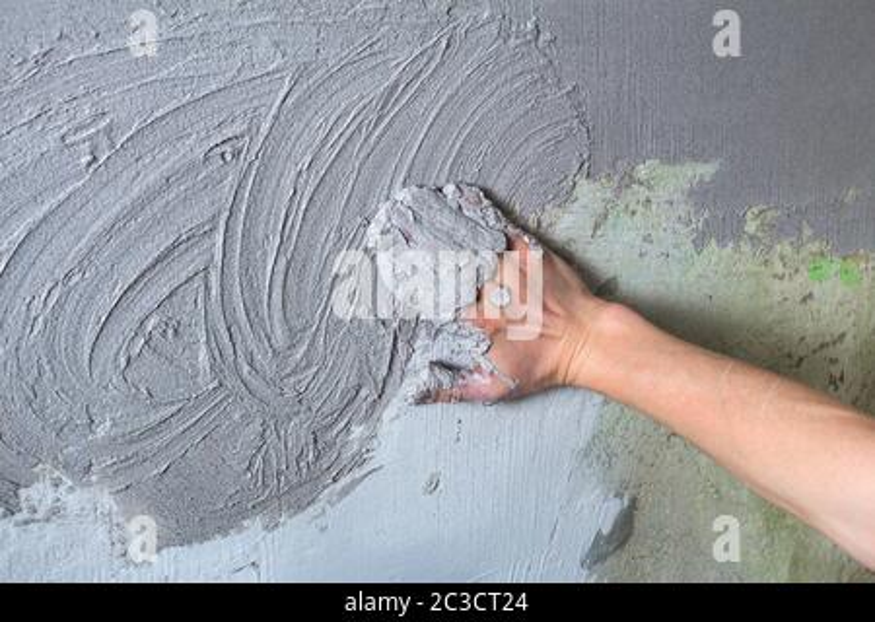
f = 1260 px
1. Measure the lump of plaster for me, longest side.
14.0 cm.
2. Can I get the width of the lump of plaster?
8.2 cm.
